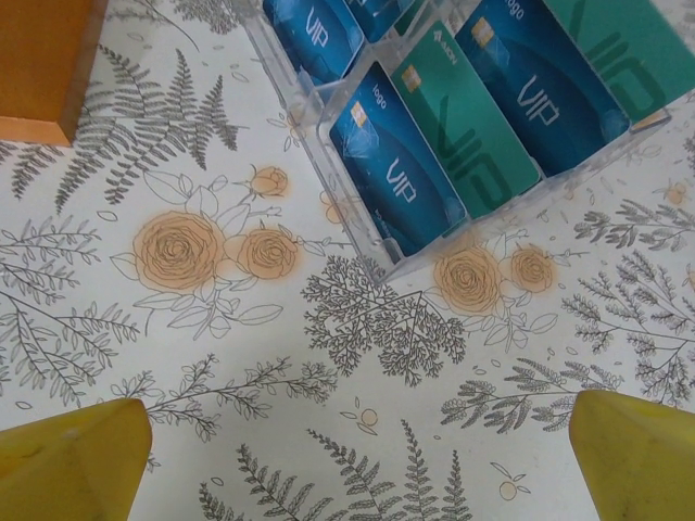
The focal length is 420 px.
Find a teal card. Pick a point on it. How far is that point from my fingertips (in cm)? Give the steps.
Where the fingertips would meet: at (359, 415), depth ≈ 9.4 cm
Teal card: at (483, 157), depth ≈ 18.1 cm
Ahead = object depth − fingertip depth = 18.1 − 9.4 = 8.7 cm
Right of the fingertips ≈ 5.5 cm
Down from the fingertips ≈ -7.9 cm
Distance = √(ahead² + right² + down²) = √(8.7² + 5.5² + (-7.9)²) = 13.0 cm
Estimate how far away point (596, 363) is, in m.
0.229
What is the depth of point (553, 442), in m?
0.208
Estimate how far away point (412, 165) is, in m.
0.192
